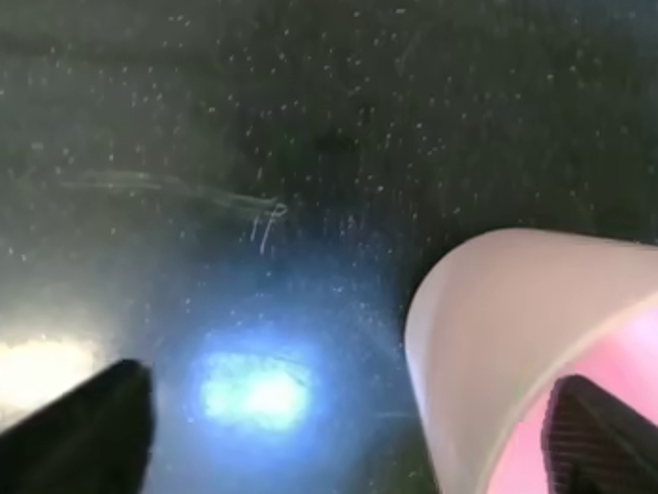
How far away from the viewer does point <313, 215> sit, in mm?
It's about 169 mm away.
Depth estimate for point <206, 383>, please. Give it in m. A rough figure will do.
I'd say 0.17 m.
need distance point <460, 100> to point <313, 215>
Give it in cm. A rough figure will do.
They're about 5 cm apart.
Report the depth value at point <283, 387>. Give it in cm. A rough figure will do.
It's about 17 cm away.
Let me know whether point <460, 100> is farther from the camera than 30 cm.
No.
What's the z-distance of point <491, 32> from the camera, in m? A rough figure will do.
0.17 m, roughly.
